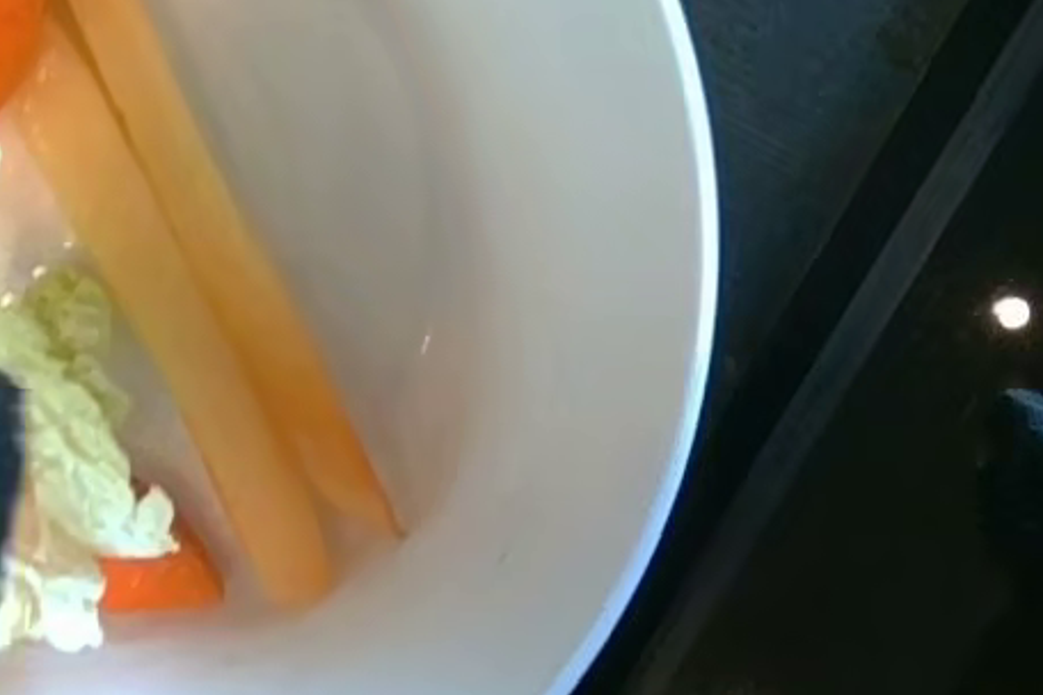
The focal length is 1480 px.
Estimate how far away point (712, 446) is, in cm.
16.8
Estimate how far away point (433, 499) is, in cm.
15.5
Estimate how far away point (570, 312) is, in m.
0.138
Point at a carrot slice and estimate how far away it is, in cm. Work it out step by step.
Location: (60, 106)
Edges: (36, 64), (318, 596)
Size in the image = sqrt((318 - 36)^2 + (596 - 64)^2) = 602 px
True size ≈ 6.2 cm
Distance from the camera = focal length * true size / size in the image = 1480 * 6.2 / 602 = 15.2 cm
